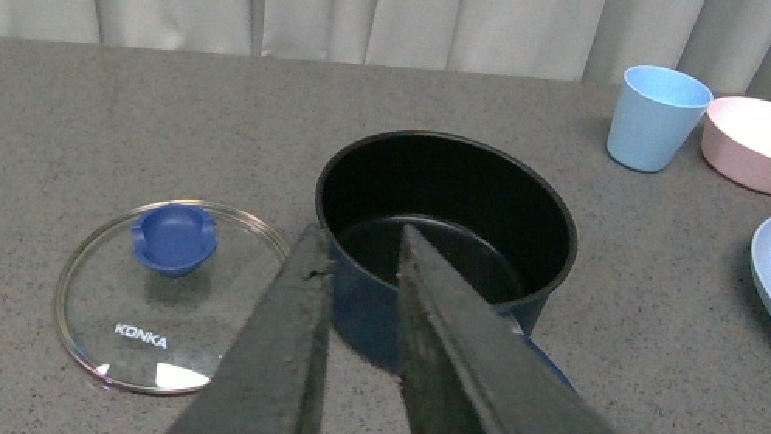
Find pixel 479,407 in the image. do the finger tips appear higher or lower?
higher
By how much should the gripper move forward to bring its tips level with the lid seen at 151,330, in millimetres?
roughly 208 millimetres
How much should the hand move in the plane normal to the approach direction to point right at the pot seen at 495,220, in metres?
right 0.142 metres, then down 0.229 metres
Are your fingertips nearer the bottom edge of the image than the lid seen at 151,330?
no
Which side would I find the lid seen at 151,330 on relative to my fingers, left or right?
left
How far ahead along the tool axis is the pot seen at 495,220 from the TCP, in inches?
roughly 11.7 inches
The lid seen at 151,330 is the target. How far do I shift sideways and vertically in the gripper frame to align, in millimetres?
left 106 millimetres, then down 251 millimetres
